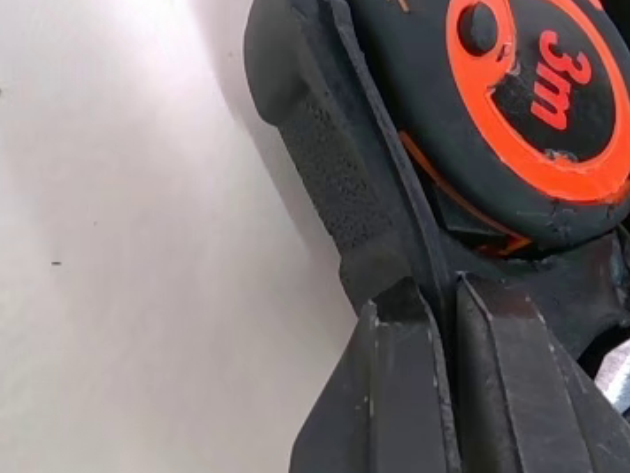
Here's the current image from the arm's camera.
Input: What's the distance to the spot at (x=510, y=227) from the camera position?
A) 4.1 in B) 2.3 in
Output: A) 4.1 in
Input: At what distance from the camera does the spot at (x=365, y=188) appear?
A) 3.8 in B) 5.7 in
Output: A) 3.8 in
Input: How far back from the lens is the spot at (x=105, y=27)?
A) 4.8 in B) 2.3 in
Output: A) 4.8 in
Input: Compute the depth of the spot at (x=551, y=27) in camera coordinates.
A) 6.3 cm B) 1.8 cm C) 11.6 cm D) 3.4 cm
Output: C) 11.6 cm
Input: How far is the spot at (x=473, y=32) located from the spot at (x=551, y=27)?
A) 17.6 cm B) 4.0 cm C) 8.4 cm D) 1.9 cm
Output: D) 1.9 cm
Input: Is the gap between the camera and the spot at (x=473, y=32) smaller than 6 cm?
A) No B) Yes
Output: A) No
